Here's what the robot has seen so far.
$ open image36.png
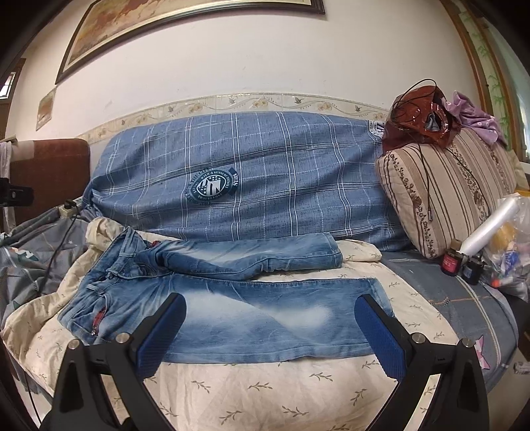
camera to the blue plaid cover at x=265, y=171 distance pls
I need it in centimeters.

Somewhere near 57.8 cm.

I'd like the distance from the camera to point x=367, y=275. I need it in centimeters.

Depth: 38.2 cm.

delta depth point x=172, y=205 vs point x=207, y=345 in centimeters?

That's about 30.0 cm.

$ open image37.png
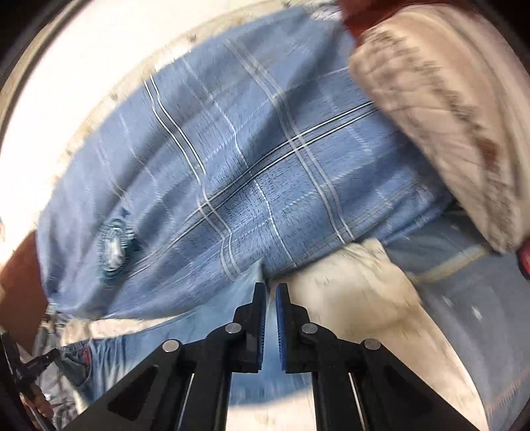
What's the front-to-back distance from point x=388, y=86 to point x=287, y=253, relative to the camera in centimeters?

The gap is 13.9 cm.

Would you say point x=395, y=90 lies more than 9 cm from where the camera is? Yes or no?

Yes

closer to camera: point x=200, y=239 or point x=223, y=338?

The closer one is point x=223, y=338.

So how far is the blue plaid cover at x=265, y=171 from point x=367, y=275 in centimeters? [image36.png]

About 39.5 cm apart.

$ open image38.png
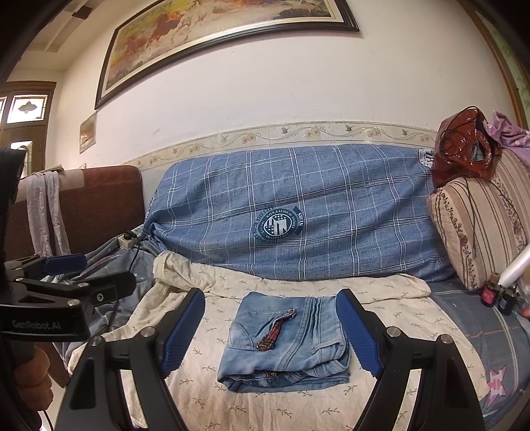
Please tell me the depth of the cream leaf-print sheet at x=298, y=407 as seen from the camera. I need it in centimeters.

It's roughly 22.1 cm from the lens.

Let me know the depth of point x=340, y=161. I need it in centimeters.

The depth is 61.5 cm.

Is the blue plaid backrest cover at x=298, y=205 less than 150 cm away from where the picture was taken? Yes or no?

Yes

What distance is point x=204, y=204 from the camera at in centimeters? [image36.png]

Roughly 55.4 cm.

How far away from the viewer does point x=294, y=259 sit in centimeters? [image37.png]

27.9 cm.

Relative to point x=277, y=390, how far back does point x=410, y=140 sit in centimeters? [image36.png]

Something like 26.4 cm.

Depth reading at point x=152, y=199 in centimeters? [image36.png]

It's 52.6 cm away.

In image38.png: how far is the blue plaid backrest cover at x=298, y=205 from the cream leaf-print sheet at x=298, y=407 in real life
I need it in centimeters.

Best guess: 54.4 cm.

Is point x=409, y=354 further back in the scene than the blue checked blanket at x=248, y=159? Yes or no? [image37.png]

No

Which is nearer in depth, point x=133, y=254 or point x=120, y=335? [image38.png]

That would be point x=120, y=335.

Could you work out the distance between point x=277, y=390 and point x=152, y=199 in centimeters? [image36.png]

Just about 56.8 cm.

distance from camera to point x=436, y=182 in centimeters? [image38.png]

Depth: 51.2 cm.

